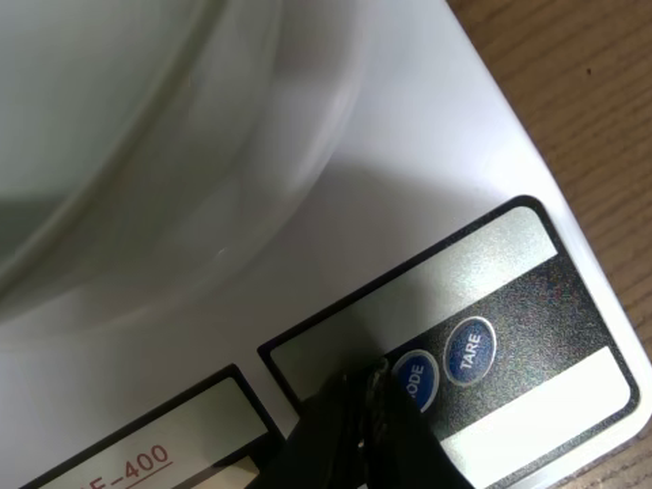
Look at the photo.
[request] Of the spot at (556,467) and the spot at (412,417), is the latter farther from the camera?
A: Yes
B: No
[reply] B
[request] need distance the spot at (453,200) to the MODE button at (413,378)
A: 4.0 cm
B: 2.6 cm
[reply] A
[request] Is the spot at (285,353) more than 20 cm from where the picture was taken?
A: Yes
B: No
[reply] B
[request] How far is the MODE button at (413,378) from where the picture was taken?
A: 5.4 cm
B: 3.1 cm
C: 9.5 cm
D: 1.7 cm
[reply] C
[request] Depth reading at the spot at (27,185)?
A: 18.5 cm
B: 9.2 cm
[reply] B
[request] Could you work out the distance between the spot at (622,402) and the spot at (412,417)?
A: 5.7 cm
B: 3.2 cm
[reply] A
